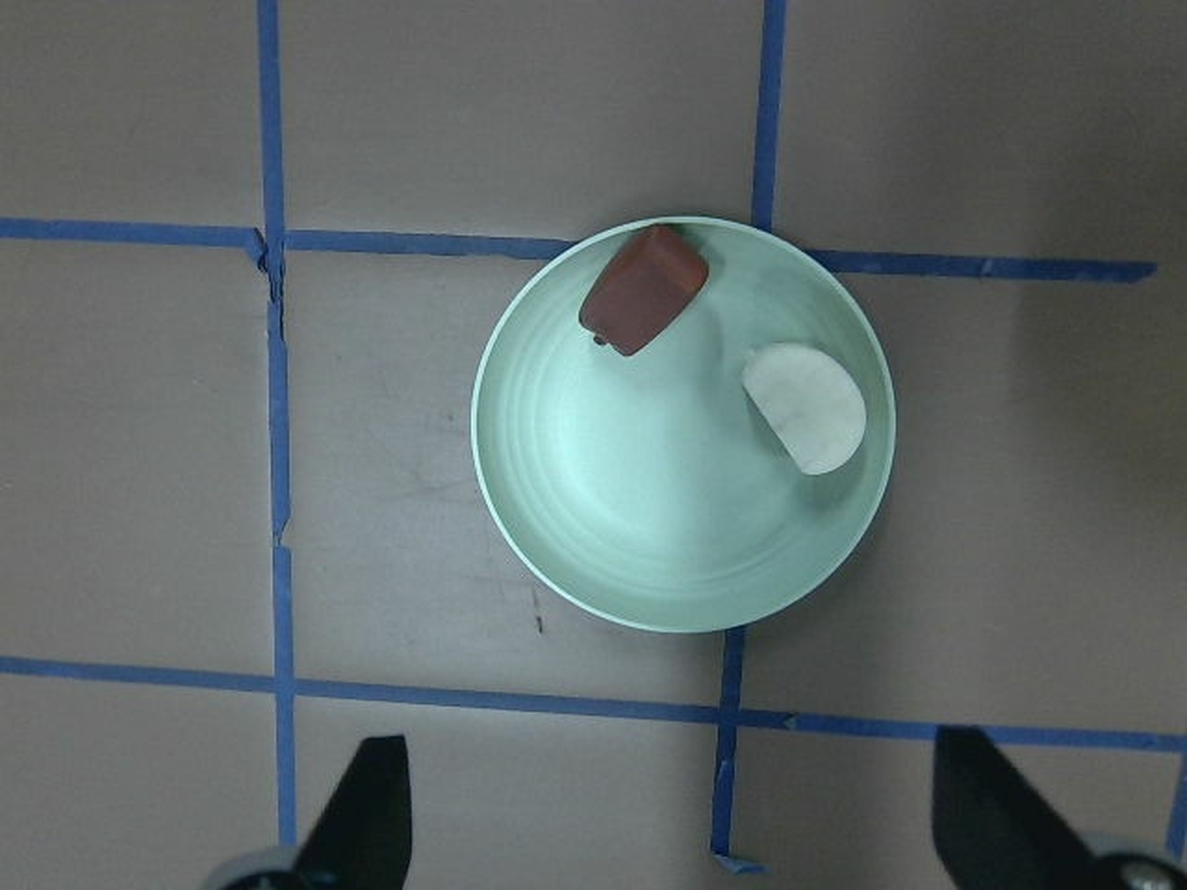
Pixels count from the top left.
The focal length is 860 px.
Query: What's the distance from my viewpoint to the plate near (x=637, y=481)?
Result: 0.433 m
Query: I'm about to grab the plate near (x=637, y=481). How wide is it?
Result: 0.199 m
